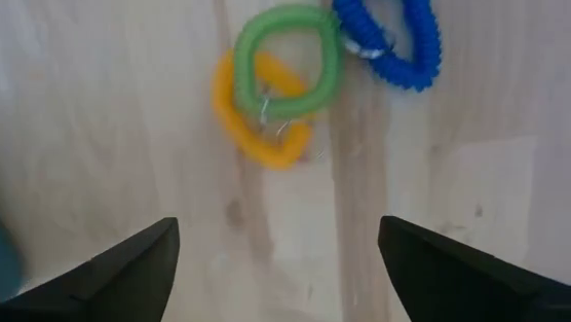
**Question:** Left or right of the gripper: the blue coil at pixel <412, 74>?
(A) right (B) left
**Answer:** (A)

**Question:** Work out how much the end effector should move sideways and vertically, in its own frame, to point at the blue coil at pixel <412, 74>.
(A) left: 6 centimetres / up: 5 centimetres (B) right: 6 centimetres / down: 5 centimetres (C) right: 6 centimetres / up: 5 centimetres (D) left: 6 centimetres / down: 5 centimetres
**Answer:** (C)

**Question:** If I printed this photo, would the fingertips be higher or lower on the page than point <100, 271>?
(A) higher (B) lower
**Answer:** (A)

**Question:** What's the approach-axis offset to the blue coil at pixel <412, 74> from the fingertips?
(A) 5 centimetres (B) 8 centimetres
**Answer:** (A)

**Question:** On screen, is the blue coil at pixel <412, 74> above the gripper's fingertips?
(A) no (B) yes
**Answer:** (B)

